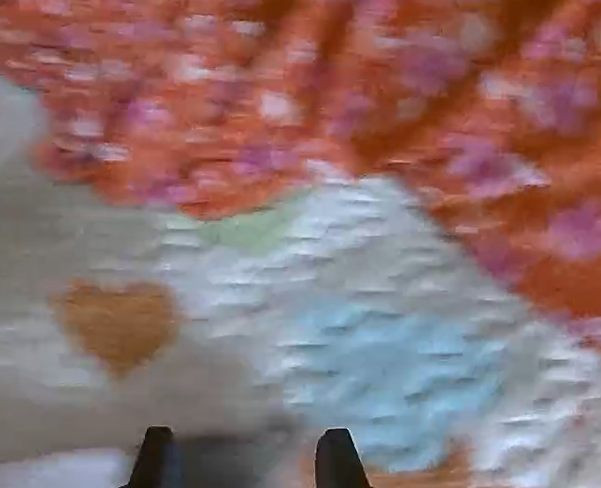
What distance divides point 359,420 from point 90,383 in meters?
0.112

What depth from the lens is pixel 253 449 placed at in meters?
0.213

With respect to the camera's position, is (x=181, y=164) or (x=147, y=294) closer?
(x=147, y=294)

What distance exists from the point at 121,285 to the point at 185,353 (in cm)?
4.8

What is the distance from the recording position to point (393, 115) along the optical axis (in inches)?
12.03

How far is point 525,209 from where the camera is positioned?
27.2 cm

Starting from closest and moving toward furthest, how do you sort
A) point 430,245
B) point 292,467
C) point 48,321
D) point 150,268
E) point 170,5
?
1. point 292,467
2. point 48,321
3. point 150,268
4. point 430,245
5. point 170,5

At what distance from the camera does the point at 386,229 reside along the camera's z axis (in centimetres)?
31.0

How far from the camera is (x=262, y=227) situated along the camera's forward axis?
30.0 centimetres

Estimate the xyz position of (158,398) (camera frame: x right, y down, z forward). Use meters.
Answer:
(-0.057, 0.062, 0.222)

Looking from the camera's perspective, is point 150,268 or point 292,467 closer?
point 292,467

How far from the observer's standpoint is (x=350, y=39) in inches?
11.98

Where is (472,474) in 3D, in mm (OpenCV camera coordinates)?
(72, 92, 215)

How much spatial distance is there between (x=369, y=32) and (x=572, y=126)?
12.0cm

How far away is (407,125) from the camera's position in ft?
0.990

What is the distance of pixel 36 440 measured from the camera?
19.7 centimetres

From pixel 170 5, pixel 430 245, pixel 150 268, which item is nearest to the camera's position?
pixel 150 268

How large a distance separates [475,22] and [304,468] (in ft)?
0.739

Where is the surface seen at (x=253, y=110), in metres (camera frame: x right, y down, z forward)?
(-0.026, -0.076, 0.321)

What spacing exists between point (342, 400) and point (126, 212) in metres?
0.148

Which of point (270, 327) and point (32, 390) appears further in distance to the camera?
point (270, 327)

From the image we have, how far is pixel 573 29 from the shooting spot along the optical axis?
23.6 centimetres

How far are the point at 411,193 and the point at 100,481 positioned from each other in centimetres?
21.8
